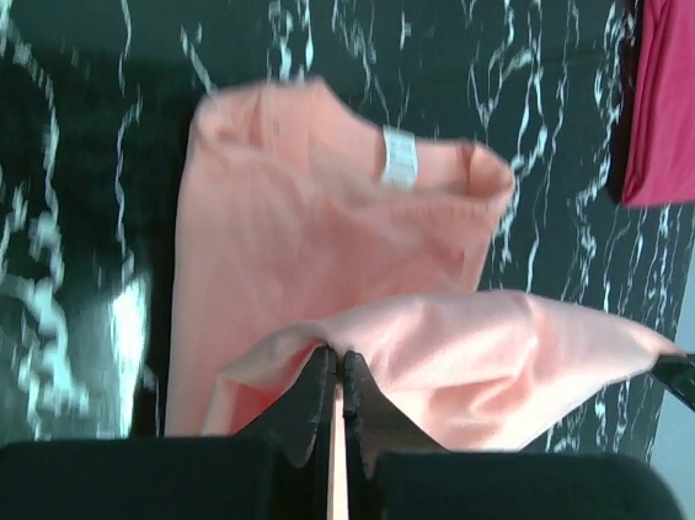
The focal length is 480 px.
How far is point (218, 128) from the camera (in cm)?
22.5
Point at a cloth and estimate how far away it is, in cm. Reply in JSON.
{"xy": [685, 107], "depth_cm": 46.8}
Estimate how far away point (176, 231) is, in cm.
22.9
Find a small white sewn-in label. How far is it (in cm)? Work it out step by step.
Position in the image: (401, 146)
Endpoints: (399, 186), (401, 130)
Span in the image = √((401 − 399)² + (186 − 130)²) = 56 px
Actual span ≈ 3.4 cm
Distance from the camera = focal length × actual span / span in the image = 480 × 3.4 / 56 = 29.1 cm
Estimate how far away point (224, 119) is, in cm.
22.6
